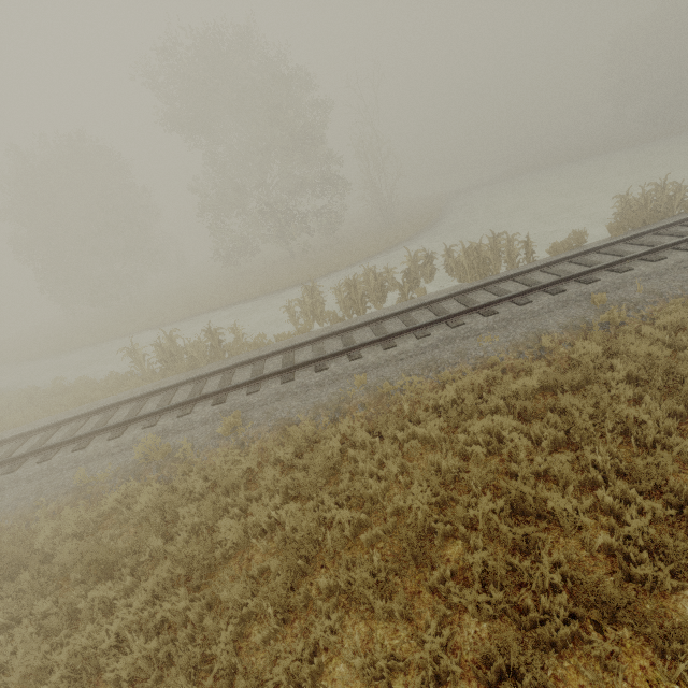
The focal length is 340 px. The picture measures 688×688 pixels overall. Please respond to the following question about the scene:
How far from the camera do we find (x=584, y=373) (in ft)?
22.6

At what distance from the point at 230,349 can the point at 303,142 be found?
18176 millimetres

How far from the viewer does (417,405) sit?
7855mm

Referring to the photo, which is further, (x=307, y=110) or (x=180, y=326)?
(x=307, y=110)

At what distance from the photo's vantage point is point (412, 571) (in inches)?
189

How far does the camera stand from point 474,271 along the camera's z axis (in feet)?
45.8

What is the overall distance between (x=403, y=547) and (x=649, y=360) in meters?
6.10

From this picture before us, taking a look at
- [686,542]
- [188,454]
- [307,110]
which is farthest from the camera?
[307,110]

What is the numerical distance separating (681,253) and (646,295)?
263cm

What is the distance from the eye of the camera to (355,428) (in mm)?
7461

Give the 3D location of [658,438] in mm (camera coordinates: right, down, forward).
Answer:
(4845, 1449, 5301)

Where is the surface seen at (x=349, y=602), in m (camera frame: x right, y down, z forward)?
(0.08, 3.46, 4.61)

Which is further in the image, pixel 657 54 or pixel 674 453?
pixel 657 54

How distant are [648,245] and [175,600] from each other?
1480cm

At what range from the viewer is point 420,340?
942cm

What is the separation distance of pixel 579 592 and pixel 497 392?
398 cm

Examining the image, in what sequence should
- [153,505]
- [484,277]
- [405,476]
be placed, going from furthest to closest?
[484,277]
[153,505]
[405,476]

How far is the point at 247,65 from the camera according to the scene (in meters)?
26.2

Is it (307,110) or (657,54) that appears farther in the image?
(657,54)
